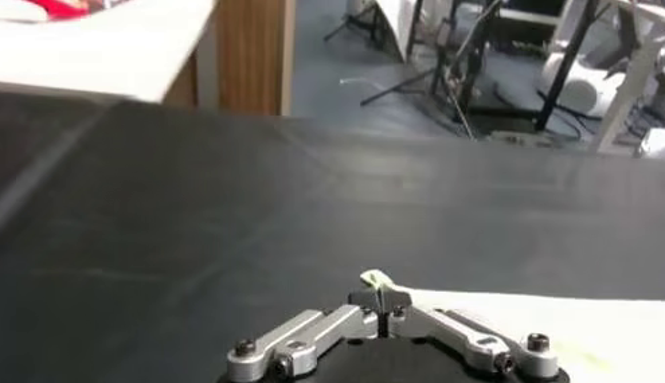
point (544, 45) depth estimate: 365 centimetres
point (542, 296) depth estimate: 27 centimetres
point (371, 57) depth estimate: 297 centimetres
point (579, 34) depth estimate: 205 centimetres
